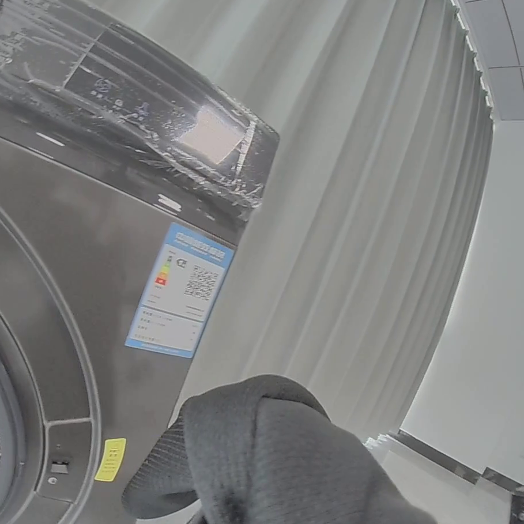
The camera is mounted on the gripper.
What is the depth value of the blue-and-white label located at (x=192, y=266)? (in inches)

Depth: 10.0 inches.

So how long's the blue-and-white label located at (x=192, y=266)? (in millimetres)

It measures roughly 110 millimetres.

